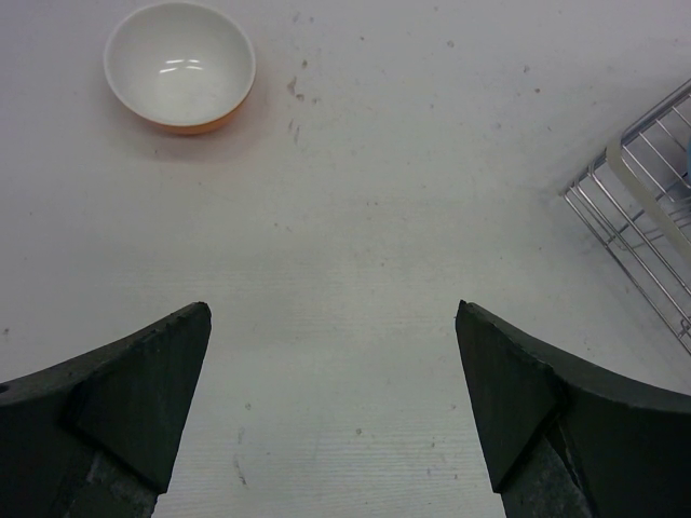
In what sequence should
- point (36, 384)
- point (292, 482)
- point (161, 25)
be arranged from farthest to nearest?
point (161, 25) → point (292, 482) → point (36, 384)

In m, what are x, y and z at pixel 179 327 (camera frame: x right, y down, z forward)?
(-0.051, 0.019, 0.124)

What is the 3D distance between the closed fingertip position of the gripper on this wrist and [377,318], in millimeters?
224

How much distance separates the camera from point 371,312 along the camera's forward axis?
1.210 ft

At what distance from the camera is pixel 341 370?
35.3 cm

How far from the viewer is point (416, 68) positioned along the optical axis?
43.5cm

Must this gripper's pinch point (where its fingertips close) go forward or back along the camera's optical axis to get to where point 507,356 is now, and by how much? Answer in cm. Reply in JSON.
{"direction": "back", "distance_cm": 4.7}

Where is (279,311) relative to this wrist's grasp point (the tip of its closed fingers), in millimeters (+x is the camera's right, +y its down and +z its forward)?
(-54, 17, 207)

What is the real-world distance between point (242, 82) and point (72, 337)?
24.9 cm

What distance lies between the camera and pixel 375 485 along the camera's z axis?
33.8cm

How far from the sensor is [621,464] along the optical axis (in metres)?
0.060

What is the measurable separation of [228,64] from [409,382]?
1.063 feet

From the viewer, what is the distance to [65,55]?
37.4 centimetres

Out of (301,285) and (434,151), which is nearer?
(301,285)

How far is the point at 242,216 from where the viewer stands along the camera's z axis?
14.50 inches

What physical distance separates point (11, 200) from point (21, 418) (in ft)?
1.190

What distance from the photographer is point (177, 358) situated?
0.122 metres

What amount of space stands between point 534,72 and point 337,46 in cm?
22.0

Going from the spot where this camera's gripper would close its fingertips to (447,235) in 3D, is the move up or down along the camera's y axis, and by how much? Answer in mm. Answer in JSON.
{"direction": "up", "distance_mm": 50}

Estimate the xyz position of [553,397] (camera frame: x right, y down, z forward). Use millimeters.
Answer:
(38, 25, 78)

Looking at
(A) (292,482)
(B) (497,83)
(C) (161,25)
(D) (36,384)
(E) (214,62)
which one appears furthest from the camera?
(B) (497,83)

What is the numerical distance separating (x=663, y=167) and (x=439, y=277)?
0.299m

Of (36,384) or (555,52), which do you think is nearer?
(36,384)

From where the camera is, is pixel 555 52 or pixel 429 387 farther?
pixel 555 52

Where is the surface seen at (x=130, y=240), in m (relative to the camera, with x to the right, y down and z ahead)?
(-0.185, -0.019, 0.347)

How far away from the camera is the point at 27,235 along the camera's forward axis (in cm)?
33.4

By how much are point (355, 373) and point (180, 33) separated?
329 mm
